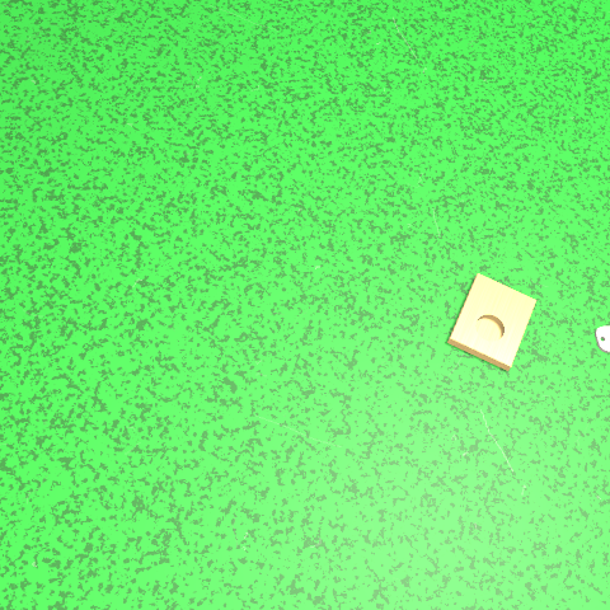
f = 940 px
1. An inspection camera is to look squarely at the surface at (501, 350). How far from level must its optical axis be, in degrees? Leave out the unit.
90
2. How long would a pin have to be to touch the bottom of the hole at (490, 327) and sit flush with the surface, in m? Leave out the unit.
0.006
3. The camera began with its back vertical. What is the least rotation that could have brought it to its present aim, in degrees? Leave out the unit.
62
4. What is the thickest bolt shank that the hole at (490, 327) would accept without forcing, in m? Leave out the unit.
0.022
